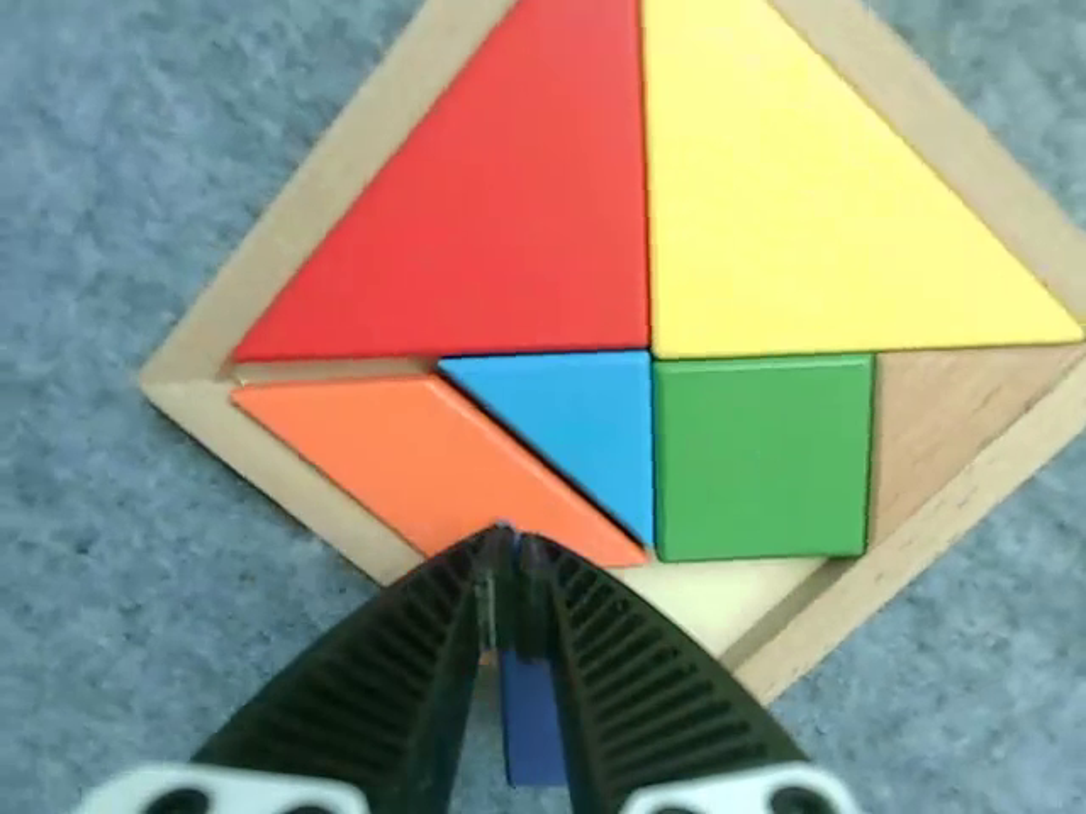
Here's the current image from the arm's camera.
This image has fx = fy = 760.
Measured across, the green square comes to 0.03 meters.
Seen from the camera, the light blue triangle near (x=577, y=416) lies at a depth of 0.12 meters.
The green square near (x=764, y=455) and the orange parallelogram near (x=426, y=448) sit about 0.06 meters from each other.
